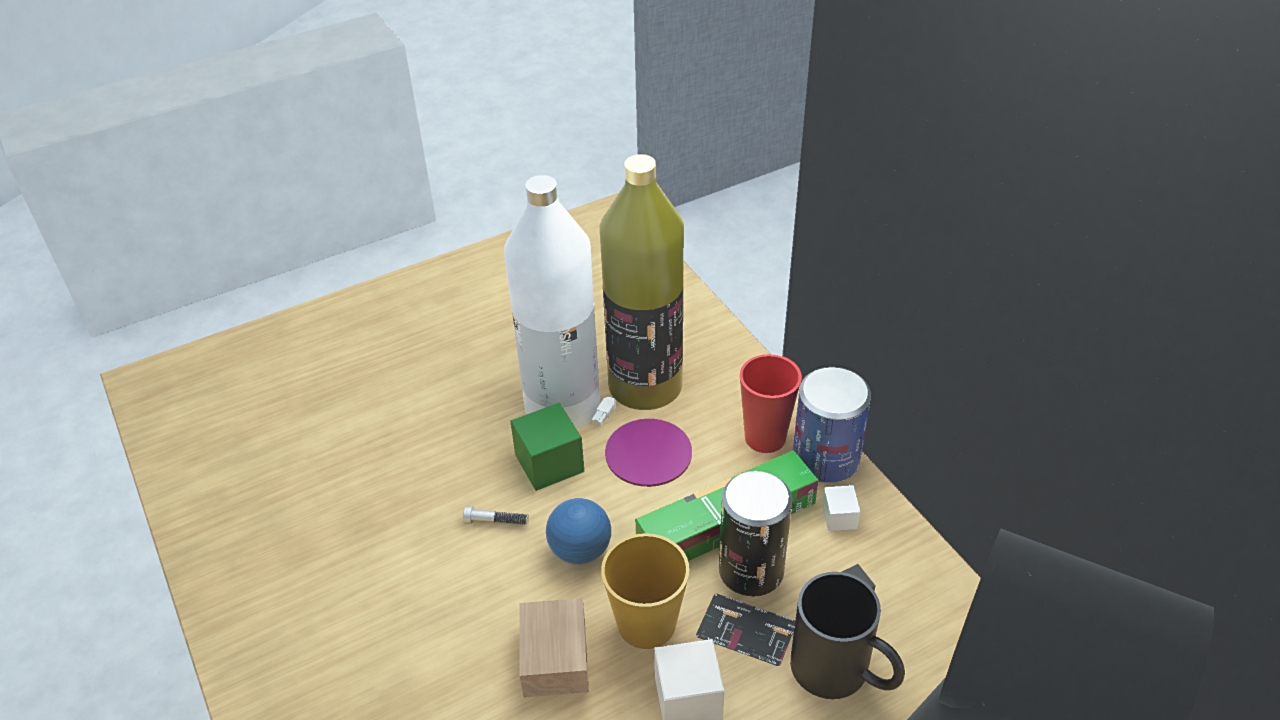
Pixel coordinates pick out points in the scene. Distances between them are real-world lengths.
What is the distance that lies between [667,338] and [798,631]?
0.37 metres

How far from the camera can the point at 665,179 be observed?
3.04m

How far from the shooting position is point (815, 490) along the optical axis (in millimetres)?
1214

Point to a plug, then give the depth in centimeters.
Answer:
(604, 411), 131.8 centimeters

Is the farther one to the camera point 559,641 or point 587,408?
point 587,408

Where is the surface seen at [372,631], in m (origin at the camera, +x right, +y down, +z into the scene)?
(-0.261, 0.265, 1.130)

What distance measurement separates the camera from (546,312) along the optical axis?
3.887ft

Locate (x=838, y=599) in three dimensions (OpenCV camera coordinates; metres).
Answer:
(0.185, 0.223, 1.076)

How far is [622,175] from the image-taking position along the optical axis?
3.23 metres

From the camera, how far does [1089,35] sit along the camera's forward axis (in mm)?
1207

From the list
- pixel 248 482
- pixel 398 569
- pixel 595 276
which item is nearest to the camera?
pixel 398 569

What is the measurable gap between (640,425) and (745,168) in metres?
1.97

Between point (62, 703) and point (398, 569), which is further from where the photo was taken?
point (62, 703)

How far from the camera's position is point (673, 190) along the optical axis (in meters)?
3.08

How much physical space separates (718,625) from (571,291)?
1.189 ft

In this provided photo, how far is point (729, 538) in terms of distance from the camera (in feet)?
3.60

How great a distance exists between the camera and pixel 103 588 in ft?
7.47

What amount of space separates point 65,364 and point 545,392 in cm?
192.7
